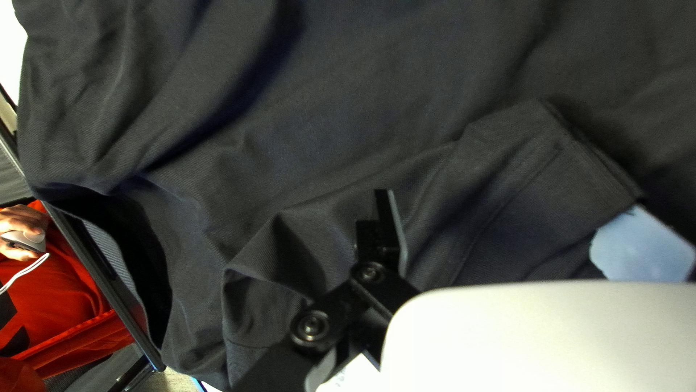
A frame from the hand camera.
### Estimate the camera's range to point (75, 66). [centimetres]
24.1 centimetres.

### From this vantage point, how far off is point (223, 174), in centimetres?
23.7 centimetres.

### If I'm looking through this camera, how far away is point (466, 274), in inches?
7.6 inches.

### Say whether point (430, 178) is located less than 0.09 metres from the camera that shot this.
No.

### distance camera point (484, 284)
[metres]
0.193 metres.

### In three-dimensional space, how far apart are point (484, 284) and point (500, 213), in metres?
0.041 metres.

